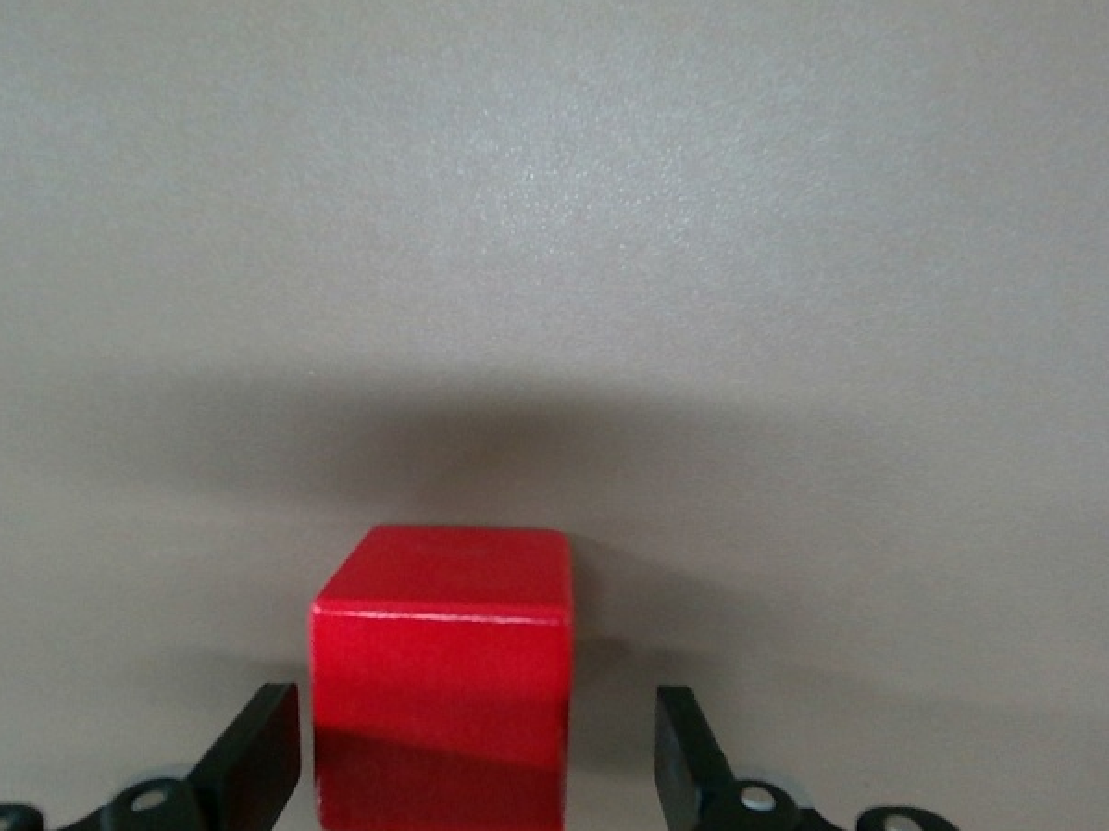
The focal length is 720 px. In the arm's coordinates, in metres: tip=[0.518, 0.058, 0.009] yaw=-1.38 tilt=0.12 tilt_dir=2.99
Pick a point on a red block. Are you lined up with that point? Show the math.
Red block: at (445, 678)
Where the gripper would land: (477, 712)
Error right in the picture: about -0.003 m
Error up in the picture: about 0.024 m
Picture right, in the arm's axes = (cos(yaw), sin(yaw)) = (cos(-1.38), sin(-1.38)) = (0.190, -0.982)
Picture up, in the arm's axes = (-sin(yaw), cos(yaw)) = (0.982, 0.190)
Move = error right * picture right + error up * picture up = -0.003 * (0.190, -0.982) + 0.024 * (0.982, 0.190) = (0.023, 0.008) m
New position = tip + move = (0.518, 0.058) + (0.023, 0.008) = (0.541, 0.066) m
Distance to move = sqrt(0.023^2 + 0.008^2) = 0.024 m
Lined up (within 0.02 m)? 0.024 >= 0.02, so no
